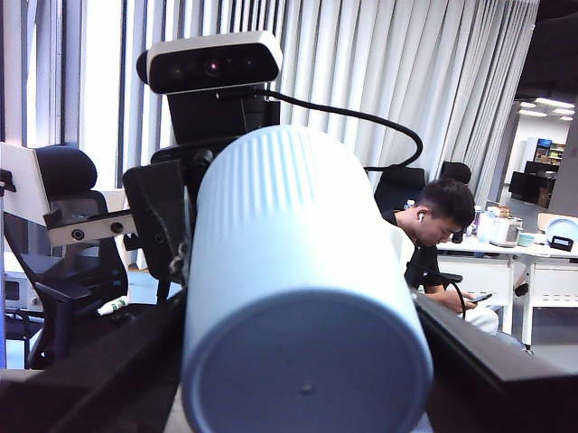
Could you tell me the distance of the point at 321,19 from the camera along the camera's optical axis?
3035mm

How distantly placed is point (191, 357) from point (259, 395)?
0.02m

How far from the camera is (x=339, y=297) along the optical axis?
83 millimetres

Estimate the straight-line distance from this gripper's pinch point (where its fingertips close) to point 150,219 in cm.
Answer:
8.7

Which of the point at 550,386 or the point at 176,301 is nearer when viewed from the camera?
the point at 550,386

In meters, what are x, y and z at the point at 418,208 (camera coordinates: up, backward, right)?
(0.030, -1.495, 0.447)

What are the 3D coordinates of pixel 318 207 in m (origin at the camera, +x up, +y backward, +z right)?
(0.002, -0.104, 0.006)

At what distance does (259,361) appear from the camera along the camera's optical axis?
8.7 cm

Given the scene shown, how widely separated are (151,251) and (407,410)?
135mm

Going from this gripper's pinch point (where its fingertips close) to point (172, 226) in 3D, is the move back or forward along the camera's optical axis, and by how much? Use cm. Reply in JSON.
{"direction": "forward", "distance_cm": 3.9}

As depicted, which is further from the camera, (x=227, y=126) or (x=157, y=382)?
(x=227, y=126)

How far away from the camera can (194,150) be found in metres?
0.21

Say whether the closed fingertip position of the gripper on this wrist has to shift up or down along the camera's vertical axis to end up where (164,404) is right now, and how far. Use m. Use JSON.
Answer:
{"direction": "down", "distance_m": 0.023}

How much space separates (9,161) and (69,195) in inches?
27.88

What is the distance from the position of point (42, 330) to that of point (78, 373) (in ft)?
5.77

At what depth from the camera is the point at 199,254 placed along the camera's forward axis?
0.11 metres

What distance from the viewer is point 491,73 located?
3.27 meters

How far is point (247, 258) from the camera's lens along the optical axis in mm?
92

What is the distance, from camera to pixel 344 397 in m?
0.09

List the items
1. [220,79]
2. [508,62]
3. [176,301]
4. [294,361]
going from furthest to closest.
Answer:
[508,62] > [220,79] > [176,301] > [294,361]

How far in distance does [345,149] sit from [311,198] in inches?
1.73

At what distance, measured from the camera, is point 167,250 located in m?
0.18

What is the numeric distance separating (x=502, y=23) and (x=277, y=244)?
378.2cm

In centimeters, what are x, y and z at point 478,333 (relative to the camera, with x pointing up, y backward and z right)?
(-2.7, -9.7, 4.3)

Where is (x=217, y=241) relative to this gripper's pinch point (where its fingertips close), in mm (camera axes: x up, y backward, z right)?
(21, 29, -20)

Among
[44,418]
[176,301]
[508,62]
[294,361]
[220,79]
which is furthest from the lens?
[508,62]

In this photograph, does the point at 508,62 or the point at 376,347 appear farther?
the point at 508,62
